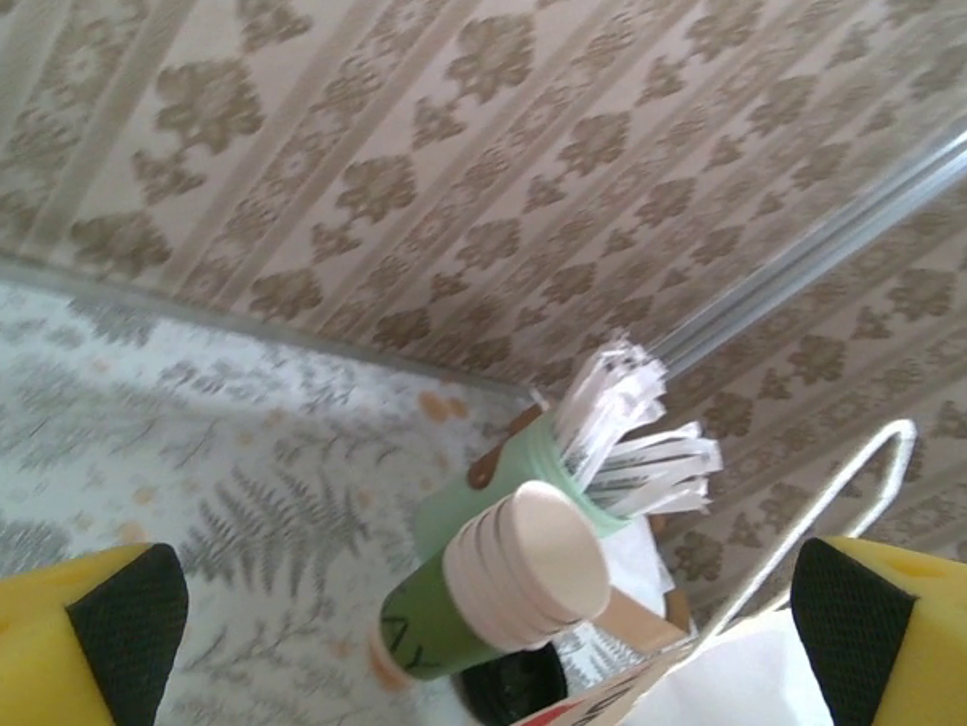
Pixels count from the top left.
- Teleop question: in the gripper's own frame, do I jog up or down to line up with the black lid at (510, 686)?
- You'd move down.
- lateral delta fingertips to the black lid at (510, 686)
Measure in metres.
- Probably 0.024 metres to the right.
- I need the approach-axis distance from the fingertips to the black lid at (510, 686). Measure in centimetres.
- About 24.0 centimetres along the axis.
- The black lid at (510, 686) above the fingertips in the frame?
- No.
